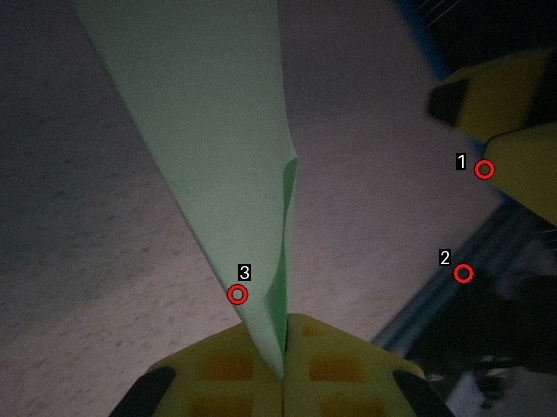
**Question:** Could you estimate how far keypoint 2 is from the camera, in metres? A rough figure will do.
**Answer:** 0.46

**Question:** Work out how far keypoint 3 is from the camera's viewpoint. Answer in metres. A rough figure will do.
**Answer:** 0.06

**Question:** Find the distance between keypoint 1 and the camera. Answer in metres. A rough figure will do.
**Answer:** 0.12

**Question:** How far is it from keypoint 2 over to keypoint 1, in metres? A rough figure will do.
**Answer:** 0.40

